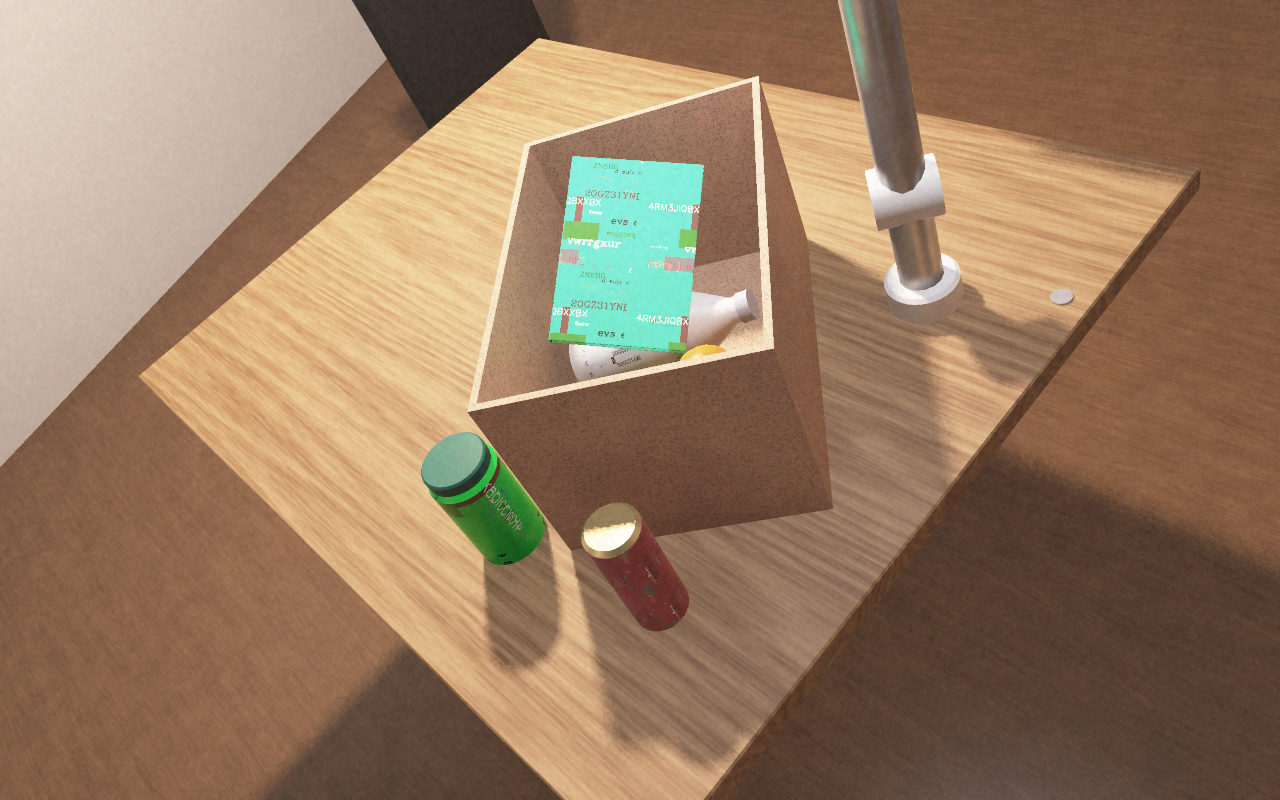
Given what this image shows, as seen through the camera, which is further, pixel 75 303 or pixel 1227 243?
pixel 75 303

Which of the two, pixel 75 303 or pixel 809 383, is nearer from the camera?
pixel 809 383

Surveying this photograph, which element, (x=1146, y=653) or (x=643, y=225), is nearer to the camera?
(x=643, y=225)

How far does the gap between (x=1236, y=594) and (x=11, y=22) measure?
3.225 metres

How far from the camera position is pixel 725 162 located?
1062mm

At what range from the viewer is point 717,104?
1009mm

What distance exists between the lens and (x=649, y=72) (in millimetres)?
1515

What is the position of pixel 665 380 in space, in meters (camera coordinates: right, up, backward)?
(0.020, 0.015, -0.776)

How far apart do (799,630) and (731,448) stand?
164 millimetres

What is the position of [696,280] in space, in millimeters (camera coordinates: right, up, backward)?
(67, 141, -1160)

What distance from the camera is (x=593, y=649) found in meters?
0.889

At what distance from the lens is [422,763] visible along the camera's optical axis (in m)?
1.769

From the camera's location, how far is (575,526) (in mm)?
939

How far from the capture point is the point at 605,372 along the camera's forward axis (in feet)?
3.202

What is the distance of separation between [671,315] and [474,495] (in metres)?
0.246

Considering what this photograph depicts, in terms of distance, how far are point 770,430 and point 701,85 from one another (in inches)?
31.07

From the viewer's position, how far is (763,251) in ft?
2.681
